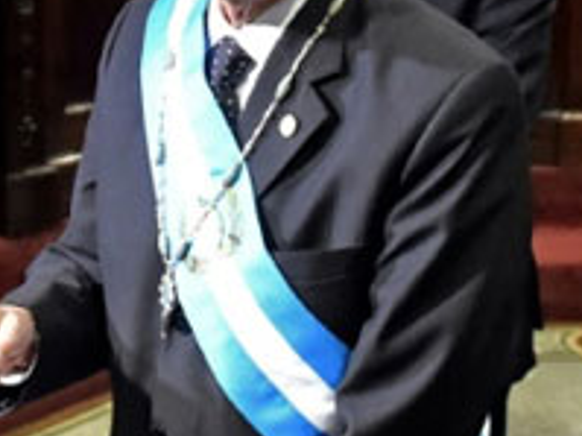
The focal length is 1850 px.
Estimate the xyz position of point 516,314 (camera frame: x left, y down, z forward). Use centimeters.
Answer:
(-20, 8, 163)

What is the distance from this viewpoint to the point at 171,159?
1.68 meters

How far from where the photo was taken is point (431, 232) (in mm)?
1562

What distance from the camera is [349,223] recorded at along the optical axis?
1.60 m

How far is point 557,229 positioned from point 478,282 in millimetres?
3386

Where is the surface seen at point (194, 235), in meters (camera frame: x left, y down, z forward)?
(0.09, 0.02, 1.65)

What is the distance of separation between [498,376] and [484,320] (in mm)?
71

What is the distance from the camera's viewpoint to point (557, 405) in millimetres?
4204

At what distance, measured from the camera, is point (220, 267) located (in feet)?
5.31

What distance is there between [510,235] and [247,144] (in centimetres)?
24

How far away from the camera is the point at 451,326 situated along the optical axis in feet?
5.14

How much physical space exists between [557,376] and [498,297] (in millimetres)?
2827

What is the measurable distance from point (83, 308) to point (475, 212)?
44 centimetres

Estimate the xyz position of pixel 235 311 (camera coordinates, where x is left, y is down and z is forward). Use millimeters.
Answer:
(48, 81, 1610)

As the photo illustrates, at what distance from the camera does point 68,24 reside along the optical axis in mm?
4417

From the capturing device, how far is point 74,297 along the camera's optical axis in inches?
70.8

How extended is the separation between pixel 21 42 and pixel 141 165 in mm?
2634

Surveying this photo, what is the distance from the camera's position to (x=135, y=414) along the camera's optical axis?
1741mm
